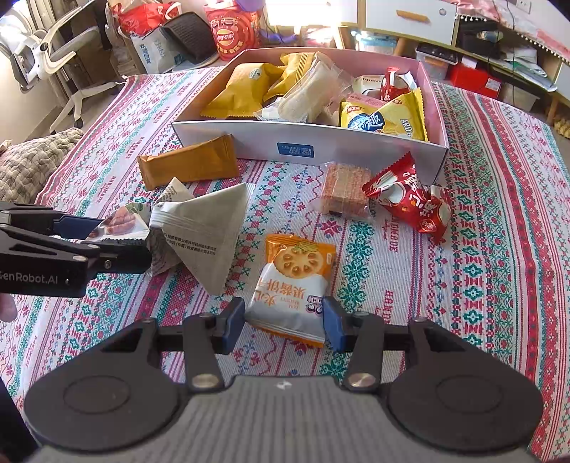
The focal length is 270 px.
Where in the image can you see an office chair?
[46, 53]

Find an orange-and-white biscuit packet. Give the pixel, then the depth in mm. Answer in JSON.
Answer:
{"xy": [295, 281], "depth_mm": 148}

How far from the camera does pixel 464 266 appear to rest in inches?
6.43

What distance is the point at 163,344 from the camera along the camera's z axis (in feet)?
0.267

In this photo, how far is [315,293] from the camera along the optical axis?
0.144 meters

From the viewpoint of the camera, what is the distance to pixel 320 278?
0.491 ft

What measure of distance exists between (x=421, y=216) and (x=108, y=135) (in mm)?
427

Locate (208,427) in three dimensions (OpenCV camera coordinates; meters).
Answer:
(-0.014, 0.036, 0.041)

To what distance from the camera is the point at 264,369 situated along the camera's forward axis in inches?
5.89

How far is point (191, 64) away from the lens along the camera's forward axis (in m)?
1.122

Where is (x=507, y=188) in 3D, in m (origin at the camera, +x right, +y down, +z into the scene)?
(0.230, -0.055, 0.194)

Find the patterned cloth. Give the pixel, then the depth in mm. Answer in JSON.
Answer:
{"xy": [463, 267], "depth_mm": 163}

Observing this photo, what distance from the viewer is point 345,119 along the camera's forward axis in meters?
0.210

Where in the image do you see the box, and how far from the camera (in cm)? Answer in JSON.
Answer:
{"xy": [249, 139], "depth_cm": 22.0}

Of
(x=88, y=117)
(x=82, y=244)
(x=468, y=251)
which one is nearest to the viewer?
(x=82, y=244)

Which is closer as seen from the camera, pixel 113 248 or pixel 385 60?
pixel 113 248

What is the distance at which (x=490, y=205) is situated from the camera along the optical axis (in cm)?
18.6

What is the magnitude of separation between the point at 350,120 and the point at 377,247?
11.1 centimetres

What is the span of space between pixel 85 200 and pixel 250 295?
253 mm

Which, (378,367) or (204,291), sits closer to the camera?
(378,367)

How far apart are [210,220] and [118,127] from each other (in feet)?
1.041
